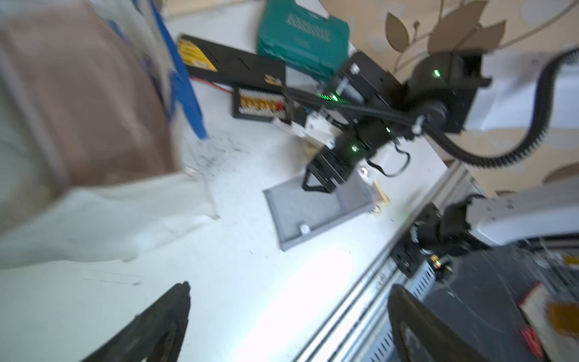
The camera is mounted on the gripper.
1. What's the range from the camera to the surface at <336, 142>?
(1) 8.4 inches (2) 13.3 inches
(2) 13.3 inches
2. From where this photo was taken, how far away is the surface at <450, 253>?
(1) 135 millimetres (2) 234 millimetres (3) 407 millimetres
(3) 407 millimetres
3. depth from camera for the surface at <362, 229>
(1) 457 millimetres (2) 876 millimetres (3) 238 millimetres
(1) 457 millimetres
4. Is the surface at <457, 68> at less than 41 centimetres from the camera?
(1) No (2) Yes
(2) Yes
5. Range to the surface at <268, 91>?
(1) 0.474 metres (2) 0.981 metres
(1) 0.474 metres
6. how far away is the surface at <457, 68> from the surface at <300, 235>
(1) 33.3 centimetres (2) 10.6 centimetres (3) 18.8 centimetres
(1) 33.3 centimetres
